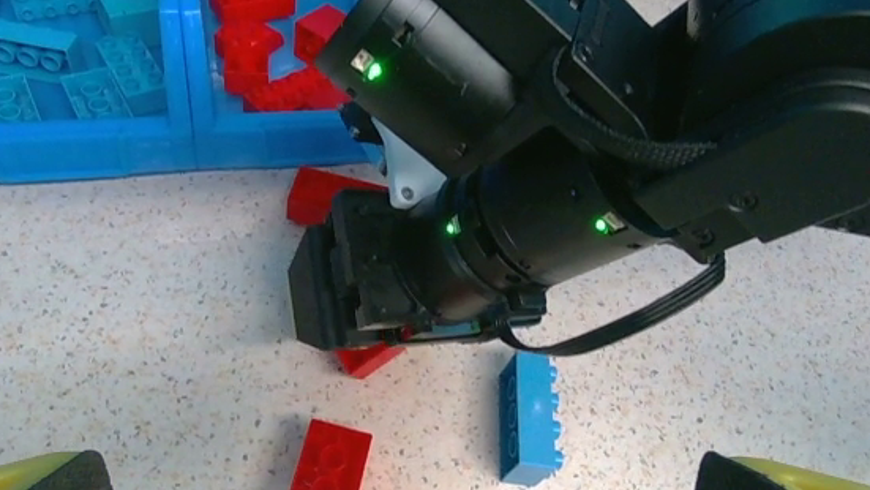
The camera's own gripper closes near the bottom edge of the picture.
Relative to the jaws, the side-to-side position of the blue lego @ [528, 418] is 6.4 cm right.
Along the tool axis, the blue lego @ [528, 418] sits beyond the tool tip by 17.8 cm.
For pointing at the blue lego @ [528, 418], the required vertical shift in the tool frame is down.
